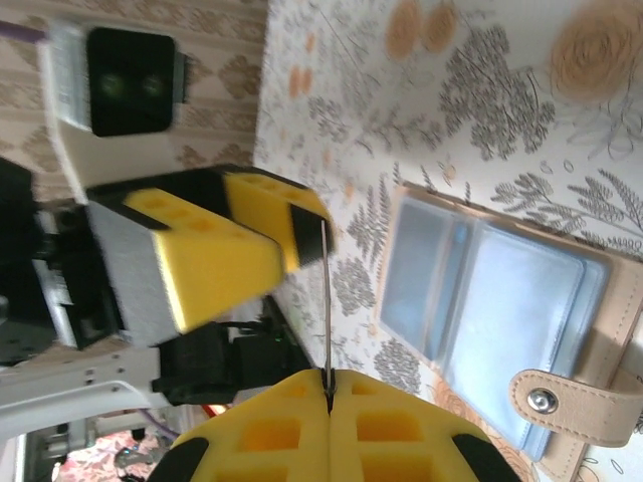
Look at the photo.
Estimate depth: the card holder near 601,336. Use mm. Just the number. 150
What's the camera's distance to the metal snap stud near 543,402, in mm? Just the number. 147
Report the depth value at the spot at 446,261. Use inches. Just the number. 8.8
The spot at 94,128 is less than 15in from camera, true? Yes
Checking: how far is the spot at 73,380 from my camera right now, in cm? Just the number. 38.0
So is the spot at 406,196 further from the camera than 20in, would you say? No
